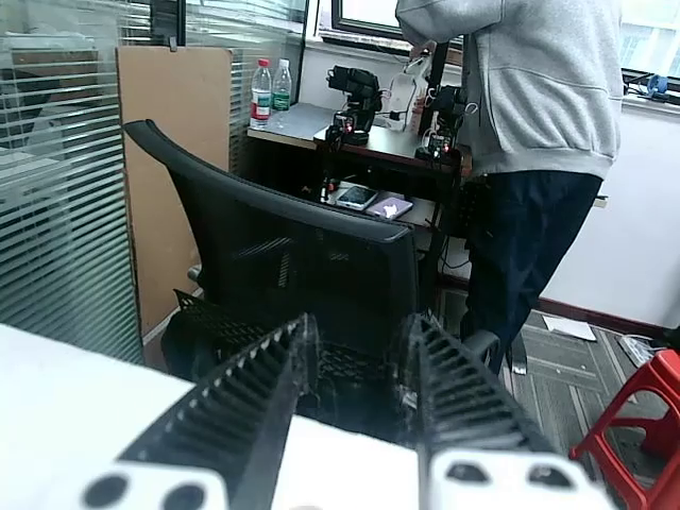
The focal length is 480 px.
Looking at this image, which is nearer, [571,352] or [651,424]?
[651,424]

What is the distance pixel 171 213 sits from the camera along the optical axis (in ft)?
3.981

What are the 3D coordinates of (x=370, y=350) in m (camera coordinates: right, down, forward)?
(0.029, 0.140, 0.708)

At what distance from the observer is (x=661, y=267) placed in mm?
1771

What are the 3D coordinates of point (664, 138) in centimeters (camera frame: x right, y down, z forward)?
(104.7, -39.0, 160.4)

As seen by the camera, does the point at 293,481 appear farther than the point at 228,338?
No

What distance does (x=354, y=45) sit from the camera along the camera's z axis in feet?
5.950

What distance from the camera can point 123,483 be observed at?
7.3 cm

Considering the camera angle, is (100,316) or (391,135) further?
(391,135)

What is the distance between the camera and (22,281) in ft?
2.873

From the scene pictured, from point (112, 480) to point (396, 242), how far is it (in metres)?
0.454

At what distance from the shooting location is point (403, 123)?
1.400m

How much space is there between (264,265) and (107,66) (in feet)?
1.855

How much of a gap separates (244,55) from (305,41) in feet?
1.517

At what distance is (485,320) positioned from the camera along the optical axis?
117.9 cm

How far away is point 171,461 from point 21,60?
3.027 ft

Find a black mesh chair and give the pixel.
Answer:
(287, 256)

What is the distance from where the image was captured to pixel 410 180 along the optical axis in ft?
4.198
